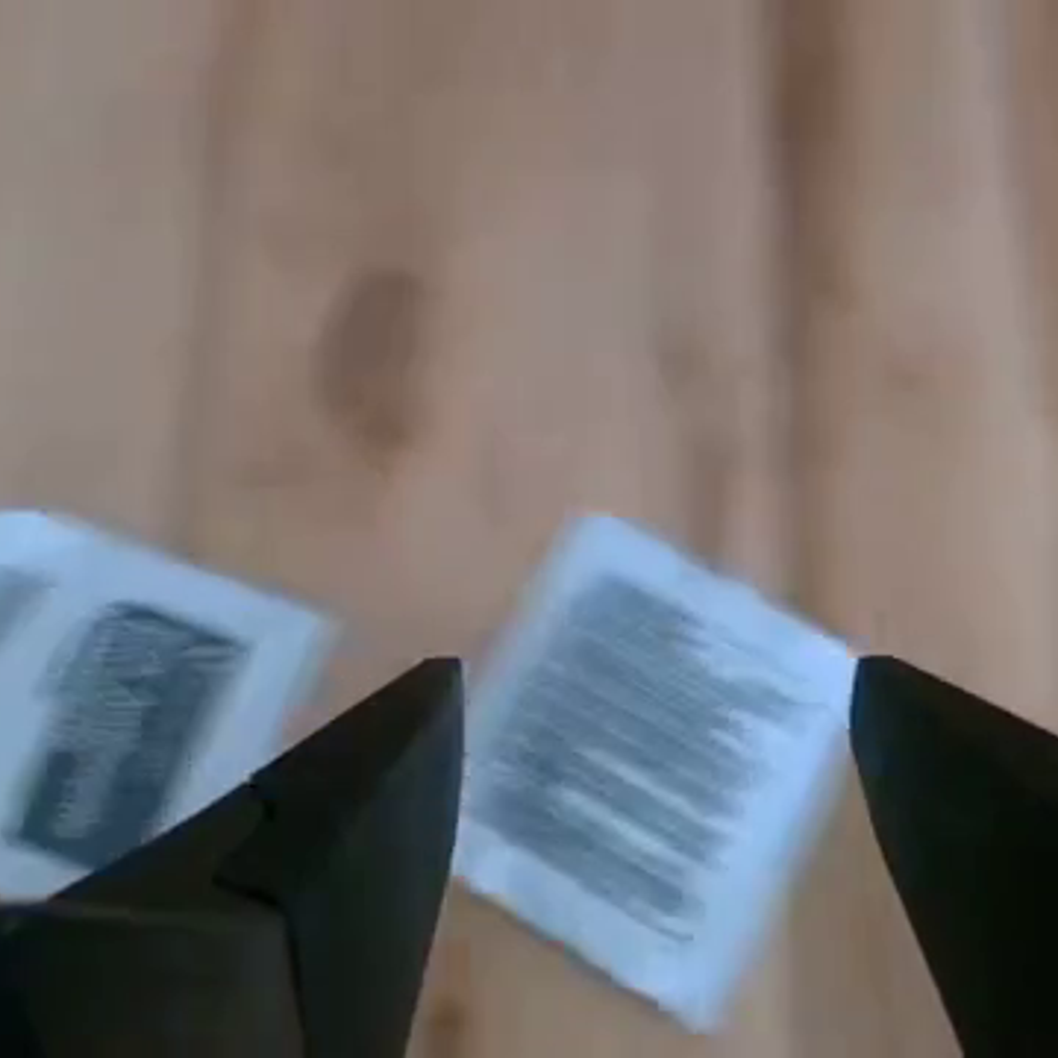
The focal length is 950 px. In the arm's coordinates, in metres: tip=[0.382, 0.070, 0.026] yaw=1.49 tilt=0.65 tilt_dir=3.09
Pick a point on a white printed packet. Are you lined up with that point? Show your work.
White printed packet: at (659, 695)
Spot straight below the gripper: (660, 717)
Offset right in the picture ≈ 0.001 m
Offset up in the picture ≈ 0.003 m
Picture right, in the arm's axes = (cos(yaw), sin(yaw)) = (cos(1.49), sin(1.49)) = (0.081, 0.997)
Picture up, in the arm's axes = (-sin(yaw), cos(yaw)) = (-0.997, 0.081)
Move = offset right × picture right + offset up × picture up = 0.001 × (0.081, 0.997) + 0.003 × (-0.997, 0.081) = (-0.003, 0.001) m
Goal = tip + move = (0.382, 0.070) + (-0.003, 0.001) = (0.379, 0.071) m
Distance to move = √((-0.003)² + 0.001²) = 0.003 m
Lined up (within 0.02 m)? 0.003 < 0.02, so yes
